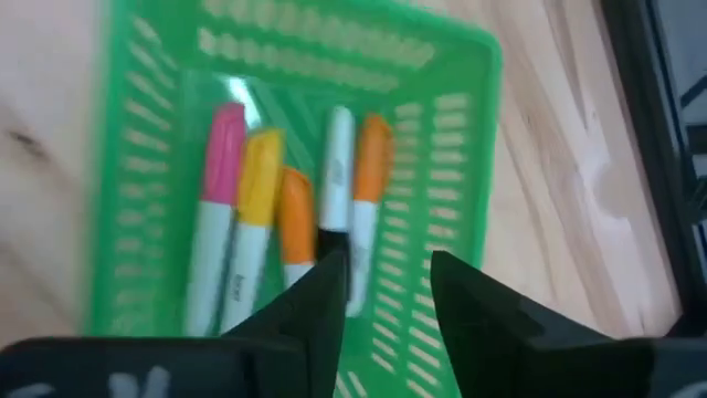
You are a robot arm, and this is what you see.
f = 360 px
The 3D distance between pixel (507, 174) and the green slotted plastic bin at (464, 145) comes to 88 millimetres.
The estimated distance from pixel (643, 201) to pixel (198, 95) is 303 millimetres.
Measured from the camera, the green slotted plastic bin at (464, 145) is 130 millimetres away.
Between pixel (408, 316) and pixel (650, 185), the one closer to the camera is pixel (408, 316).
